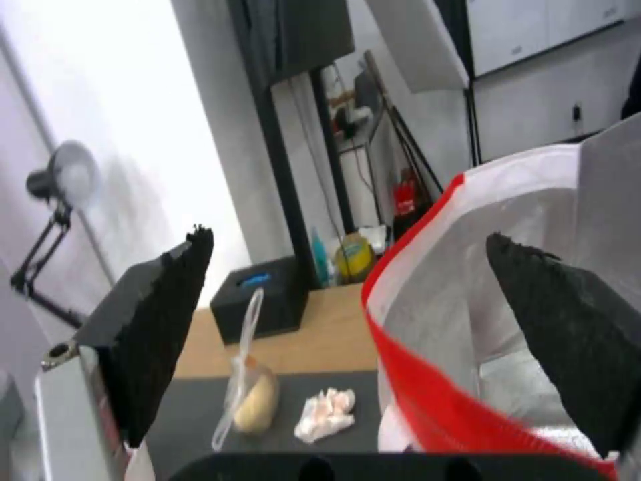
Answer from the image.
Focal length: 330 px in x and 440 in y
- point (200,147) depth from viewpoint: 83.3 centimeters
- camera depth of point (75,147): 77.9 centimeters
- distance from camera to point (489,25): 239.9 centimeters
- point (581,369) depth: 8.0 centimeters
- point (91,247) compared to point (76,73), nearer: point (76,73)
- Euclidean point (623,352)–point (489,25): 287.3 centimeters
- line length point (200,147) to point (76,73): 37.9 centimeters
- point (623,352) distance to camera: 7.0 centimeters
